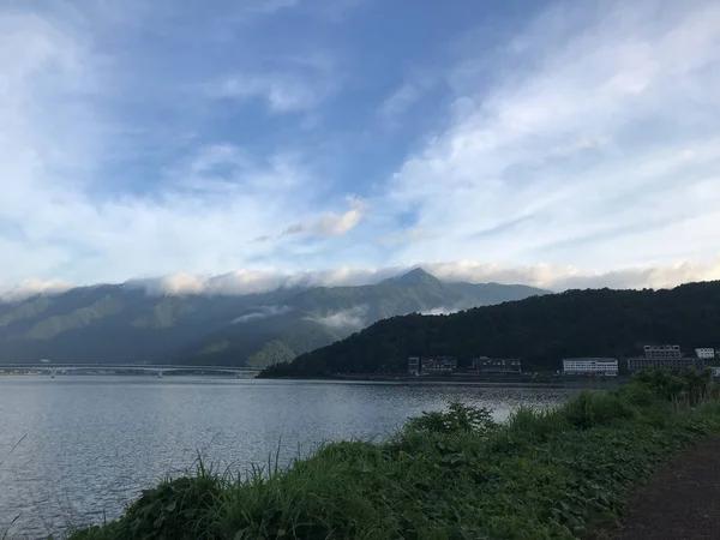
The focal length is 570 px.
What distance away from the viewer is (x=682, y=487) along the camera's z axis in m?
8.50

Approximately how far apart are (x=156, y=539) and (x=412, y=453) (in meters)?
5.23

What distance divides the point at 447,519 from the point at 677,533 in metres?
2.59

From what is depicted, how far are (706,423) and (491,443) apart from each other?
8.65m

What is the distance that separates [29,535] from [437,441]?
349 inches

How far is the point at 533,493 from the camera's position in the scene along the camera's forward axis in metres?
6.89

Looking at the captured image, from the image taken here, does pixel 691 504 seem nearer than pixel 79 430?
Yes

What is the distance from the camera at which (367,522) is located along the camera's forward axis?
5.34m

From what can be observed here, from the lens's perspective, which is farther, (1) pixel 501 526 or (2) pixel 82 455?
(2) pixel 82 455

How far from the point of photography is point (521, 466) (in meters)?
8.38

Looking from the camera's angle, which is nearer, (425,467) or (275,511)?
(275,511)

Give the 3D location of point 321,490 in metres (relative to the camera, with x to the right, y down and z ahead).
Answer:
(-0.38, 2.16, 5.56)

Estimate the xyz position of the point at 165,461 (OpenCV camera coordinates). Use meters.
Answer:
(-7.94, 7.80, 23.16)

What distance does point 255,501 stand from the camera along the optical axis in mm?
5098

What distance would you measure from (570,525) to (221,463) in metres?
16.3

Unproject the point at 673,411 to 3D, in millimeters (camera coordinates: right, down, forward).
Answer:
(10016, 4500, 18141)

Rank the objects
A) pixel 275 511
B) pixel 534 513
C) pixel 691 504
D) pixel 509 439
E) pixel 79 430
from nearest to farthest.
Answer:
pixel 275 511 < pixel 534 513 < pixel 691 504 < pixel 509 439 < pixel 79 430

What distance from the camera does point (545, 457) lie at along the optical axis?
9.20m

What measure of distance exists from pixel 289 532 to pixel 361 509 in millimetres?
878

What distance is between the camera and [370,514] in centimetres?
550

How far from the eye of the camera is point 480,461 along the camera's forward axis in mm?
9008

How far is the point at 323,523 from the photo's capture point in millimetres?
5023

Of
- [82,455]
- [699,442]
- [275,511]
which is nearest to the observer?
[275,511]
